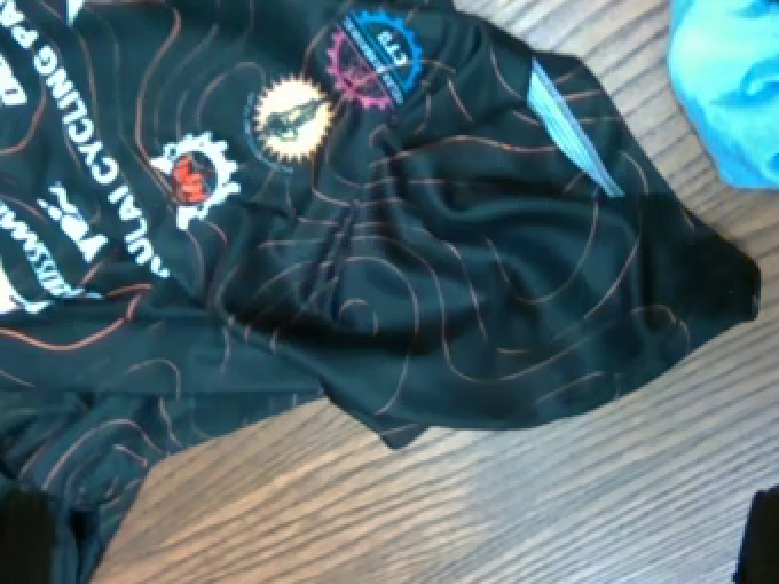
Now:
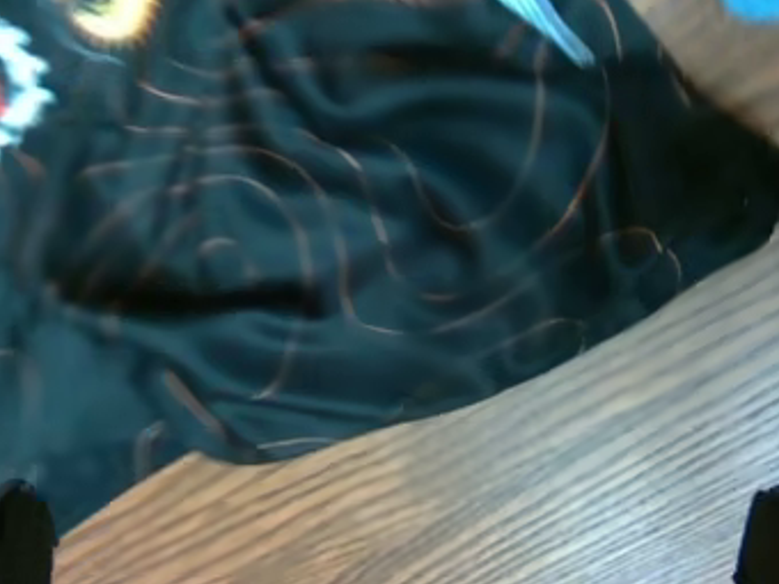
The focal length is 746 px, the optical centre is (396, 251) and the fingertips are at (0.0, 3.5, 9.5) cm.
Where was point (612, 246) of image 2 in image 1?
[640, 317]
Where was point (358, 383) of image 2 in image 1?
[450, 407]
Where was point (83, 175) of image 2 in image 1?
[259, 247]
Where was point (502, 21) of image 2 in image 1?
[569, 170]
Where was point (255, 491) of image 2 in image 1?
[346, 506]
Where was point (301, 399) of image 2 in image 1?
[409, 416]
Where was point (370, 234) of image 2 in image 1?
[465, 302]
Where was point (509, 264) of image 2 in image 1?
[565, 329]
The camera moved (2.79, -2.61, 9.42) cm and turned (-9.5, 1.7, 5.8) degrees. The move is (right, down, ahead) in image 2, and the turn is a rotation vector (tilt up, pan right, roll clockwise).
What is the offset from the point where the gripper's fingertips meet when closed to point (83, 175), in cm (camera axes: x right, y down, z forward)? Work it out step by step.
Match in image 1: (259, 247)
Lens distortion: small
Corrected for the turn = (259, 247) rotated by (9.5, -1.7, -5.8) degrees = (228, 137)
Disparity in x = 228 - 83 = 145 px
Pixels from centre = 228 - 396 = -168 px
Depth = (focal length * move right - pixels from centre * move ahead) / disparity = (746 * 2.79 - (-168) * 9.42) / 145 = (2081.34 - (-1582.56)) / 145 = 3663.9 / 145 = 25.3 cm
Right of the camera = (x - centre x) * depth / focal length = (83 - 396) * 25.3 / 746 = -10.6 cm
Down from the camera = (y - centre y) * depth / focal length = (175 - 251) * 25.3 / 746 = -2.6 cm
From the fingertips = (right, down, depth) - fingertips = (-10.6, -2.6, 25.3) - (0.0, 3.5, 9.5) = (-10.6, -6.1, 15.8) cm
If I closed now, would that point be between the fingertips? no
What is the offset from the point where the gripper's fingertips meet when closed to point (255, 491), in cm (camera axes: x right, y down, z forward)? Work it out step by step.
Match in image 1: (346, 506)
Lens distortion: small
Corrected for the turn = (346, 506) rotated by (9.5, -1.7, -5.8) degrees = (345, 379)
Disparity in y = 379 - 491 = -112 px
Pixels from centre = 379 - 251 = 128 px
Depth = (focal length * move down - pixels from centre * move ahead) / disparity = (746 * (-2.61) - 128 * 9.42) / (-112) = (-1947.06 - 1205.76) / (-112) = -3152.82 / (-112) = 28.2 cm
Right of the camera = (x - centre x) * depth / focal length = (255 - 396) * 28.2 / 746 = -5.3 cm
Down from the camera = (y - centre y) * depth / focal length = (491 - 251) * 28.2 / 746 = 9.1 cm
From the fingertips = (right, down, depth) - fingertips = (-5.3, 9.1, 28.2) - (0.0, 3.5, 9.5) = (-5.3, 5.6, 18.7) cm
If I closed now, would that point be between the fingertips? no
